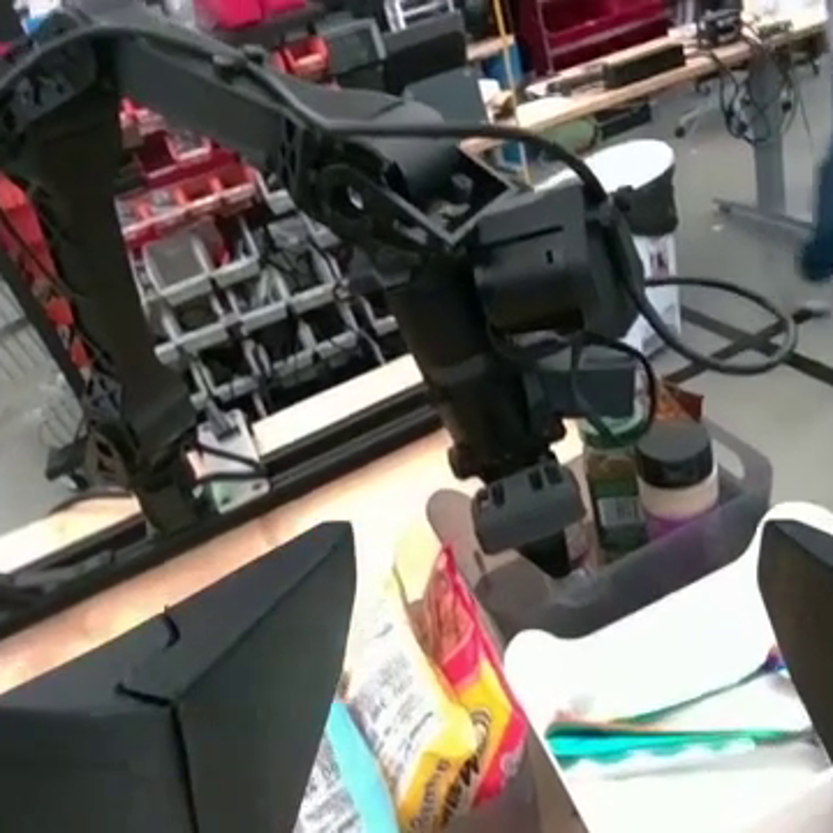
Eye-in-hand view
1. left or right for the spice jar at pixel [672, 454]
right
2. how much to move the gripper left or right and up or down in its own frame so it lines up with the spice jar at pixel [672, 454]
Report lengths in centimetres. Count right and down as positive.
10, 11
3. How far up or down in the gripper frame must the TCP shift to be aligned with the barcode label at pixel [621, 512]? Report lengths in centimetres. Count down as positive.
17
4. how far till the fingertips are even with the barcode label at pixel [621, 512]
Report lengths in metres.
0.35
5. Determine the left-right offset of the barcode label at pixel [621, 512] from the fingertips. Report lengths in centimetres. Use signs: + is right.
8
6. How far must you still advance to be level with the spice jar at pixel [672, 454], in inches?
12
